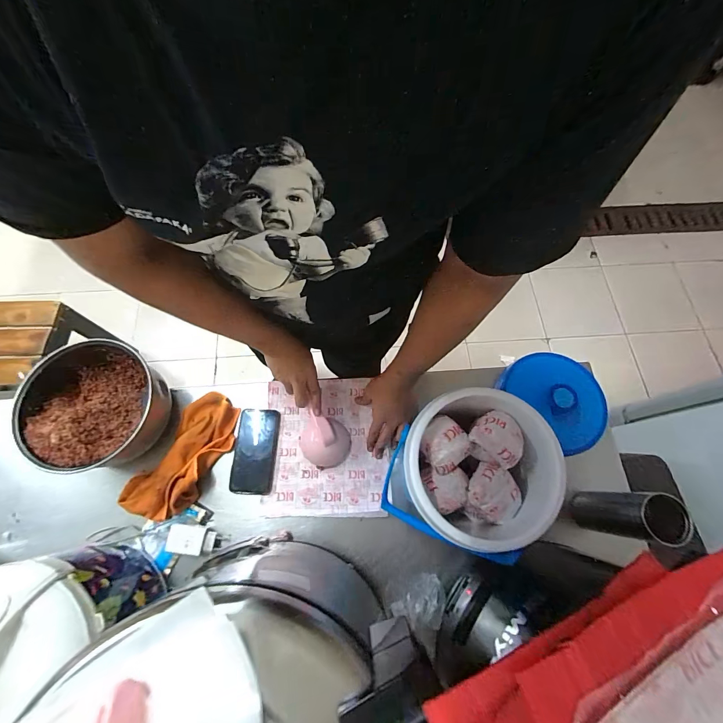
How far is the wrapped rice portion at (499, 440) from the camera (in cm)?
50.8
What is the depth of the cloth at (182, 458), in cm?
65.4
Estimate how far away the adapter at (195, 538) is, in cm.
61.9
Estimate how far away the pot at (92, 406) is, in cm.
63.4
